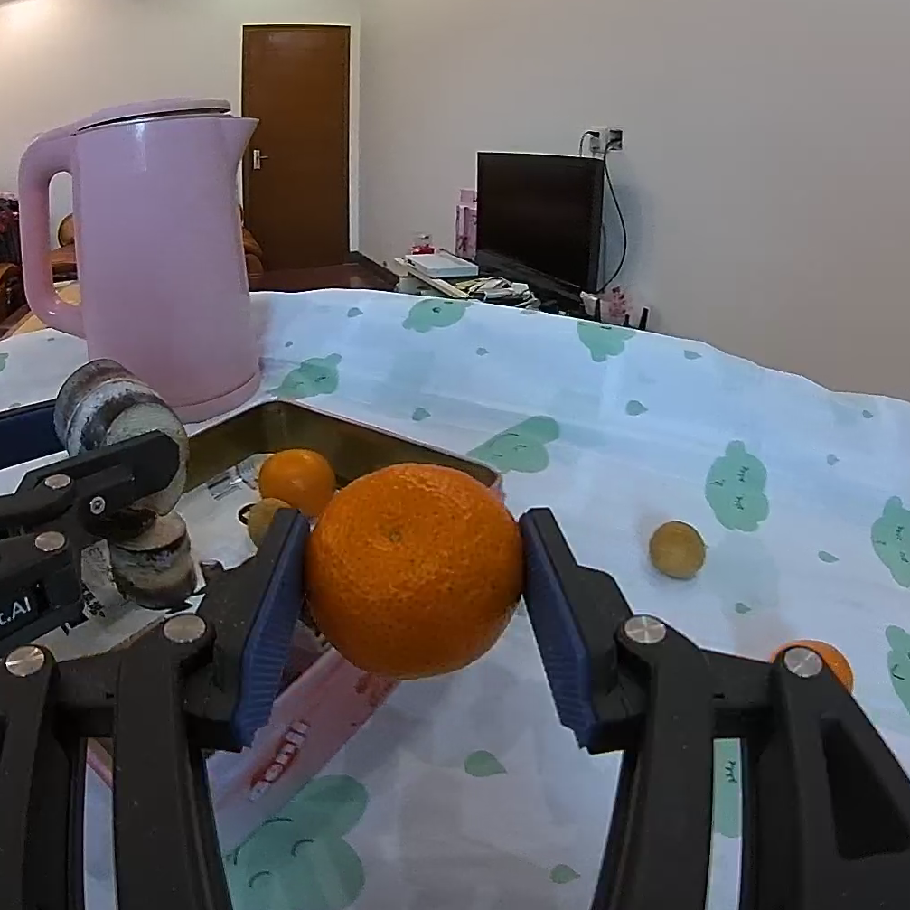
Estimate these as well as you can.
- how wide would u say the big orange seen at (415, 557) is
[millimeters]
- For the big orange seen at (415, 557), the width is 43 millimeters.
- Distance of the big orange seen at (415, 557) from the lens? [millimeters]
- The camera is separated from the big orange seen at (415, 557) by 99 millimeters.
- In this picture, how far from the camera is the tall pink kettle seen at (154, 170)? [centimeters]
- The z-distance from the camera to the tall pink kettle seen at (154, 170) is 31.8 centimeters.
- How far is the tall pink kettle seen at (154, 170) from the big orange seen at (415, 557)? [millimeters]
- The distance separating the tall pink kettle seen at (154, 170) and the big orange seen at (415, 557) is roughly 324 millimeters.
